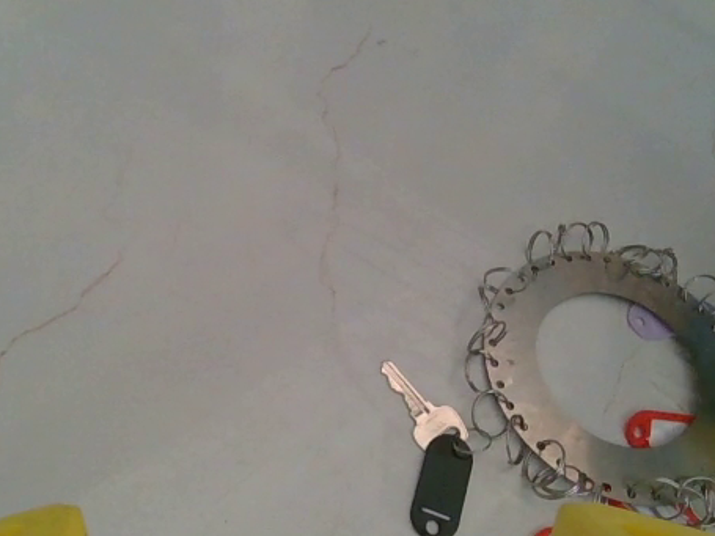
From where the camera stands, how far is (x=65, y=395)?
26.1cm

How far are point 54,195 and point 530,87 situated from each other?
305 mm

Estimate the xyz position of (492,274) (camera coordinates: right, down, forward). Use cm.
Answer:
(7.3, 0.4, 34.3)

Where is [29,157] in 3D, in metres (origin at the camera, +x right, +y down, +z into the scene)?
(-0.174, -0.058, 0.317)

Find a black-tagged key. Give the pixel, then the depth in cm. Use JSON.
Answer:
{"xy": [440, 488], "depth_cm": 27.5}

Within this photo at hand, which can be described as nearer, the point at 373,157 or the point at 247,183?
the point at 247,183

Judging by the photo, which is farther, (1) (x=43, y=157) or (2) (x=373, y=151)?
(2) (x=373, y=151)

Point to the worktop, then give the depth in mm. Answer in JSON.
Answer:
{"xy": [153, 212], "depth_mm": 317}

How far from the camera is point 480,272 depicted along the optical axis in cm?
34.1

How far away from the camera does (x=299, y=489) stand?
0.262 m

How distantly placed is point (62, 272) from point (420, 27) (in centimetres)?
28.7

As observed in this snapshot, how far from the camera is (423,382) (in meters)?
0.301

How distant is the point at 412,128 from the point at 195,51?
14.1cm

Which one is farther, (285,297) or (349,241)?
(349,241)

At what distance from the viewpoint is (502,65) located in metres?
0.432

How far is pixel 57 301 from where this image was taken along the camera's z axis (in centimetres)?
28.1

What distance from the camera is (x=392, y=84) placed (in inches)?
15.78

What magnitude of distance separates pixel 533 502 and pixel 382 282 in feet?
0.419

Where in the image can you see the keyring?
[593,461]

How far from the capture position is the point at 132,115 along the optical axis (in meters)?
0.345
